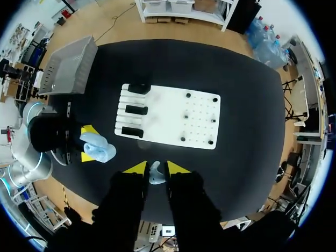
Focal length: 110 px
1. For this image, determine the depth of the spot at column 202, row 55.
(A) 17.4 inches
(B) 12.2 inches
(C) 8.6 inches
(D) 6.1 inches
(B) 12.2 inches
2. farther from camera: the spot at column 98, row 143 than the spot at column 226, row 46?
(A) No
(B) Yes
(A) No
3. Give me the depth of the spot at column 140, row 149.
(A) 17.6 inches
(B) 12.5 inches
(B) 12.5 inches
